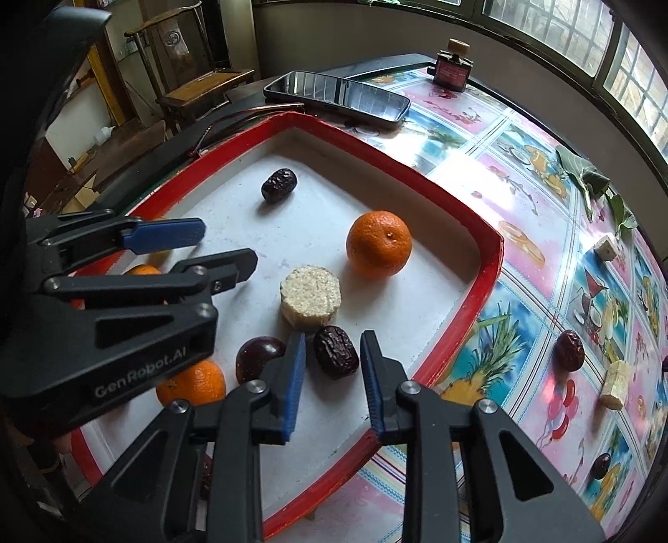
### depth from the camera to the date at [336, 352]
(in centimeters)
roughly 11.6 cm

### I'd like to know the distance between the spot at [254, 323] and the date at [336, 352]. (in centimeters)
roughly 5.0 cm

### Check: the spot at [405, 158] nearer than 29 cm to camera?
yes

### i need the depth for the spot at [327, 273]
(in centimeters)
roughly 12.7 cm

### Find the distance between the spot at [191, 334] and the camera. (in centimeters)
roughly 6.8 cm

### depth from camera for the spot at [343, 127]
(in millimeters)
roughly 224 mm

